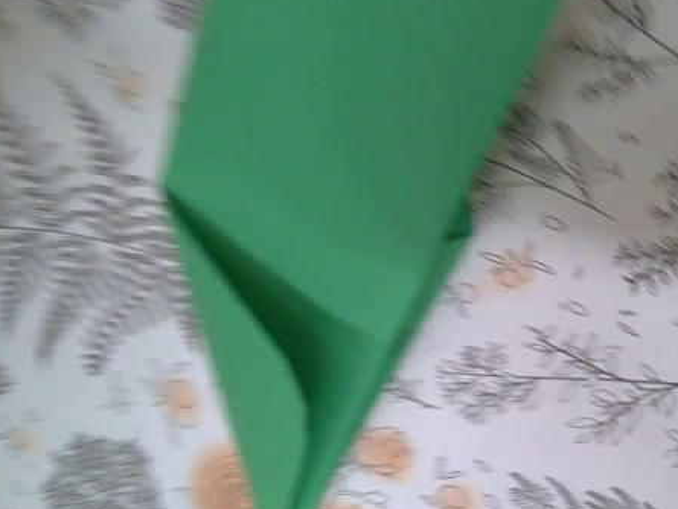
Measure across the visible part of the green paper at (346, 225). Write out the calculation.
True size ~ 8.9 cm
Edge pixels: (173, 159), (450, 266)
Size in pixels = sqrt((450 - 173)**2 + (266 - 159)**2) = 297 px
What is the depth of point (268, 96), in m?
0.158
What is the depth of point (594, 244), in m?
0.155
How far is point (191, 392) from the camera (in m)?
0.200
